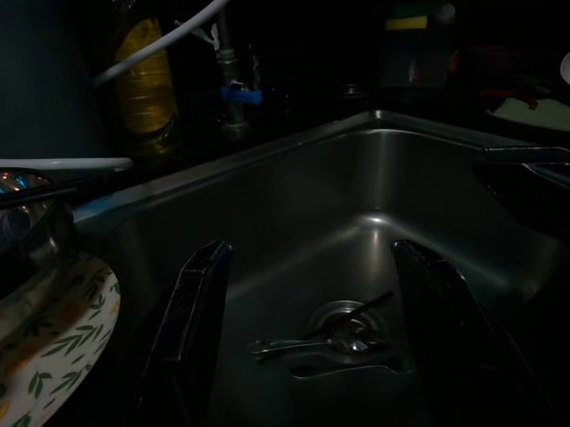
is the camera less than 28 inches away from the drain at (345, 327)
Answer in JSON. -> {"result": true}
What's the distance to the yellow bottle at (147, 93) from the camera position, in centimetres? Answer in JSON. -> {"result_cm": 45.5}
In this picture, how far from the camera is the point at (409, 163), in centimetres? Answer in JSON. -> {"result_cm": 59.9}
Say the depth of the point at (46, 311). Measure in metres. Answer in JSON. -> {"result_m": 0.221}
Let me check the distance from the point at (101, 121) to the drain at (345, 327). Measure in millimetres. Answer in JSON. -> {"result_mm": 401}
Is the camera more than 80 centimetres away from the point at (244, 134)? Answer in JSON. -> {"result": false}
